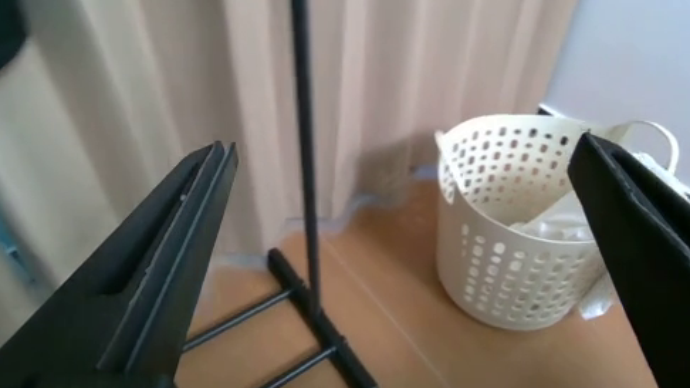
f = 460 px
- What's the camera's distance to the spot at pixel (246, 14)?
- 29 inches
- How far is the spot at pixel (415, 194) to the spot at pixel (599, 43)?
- 25 inches
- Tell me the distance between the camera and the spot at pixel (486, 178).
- 43 inches
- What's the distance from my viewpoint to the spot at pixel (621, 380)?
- 35 inches
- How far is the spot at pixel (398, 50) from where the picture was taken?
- 37 inches
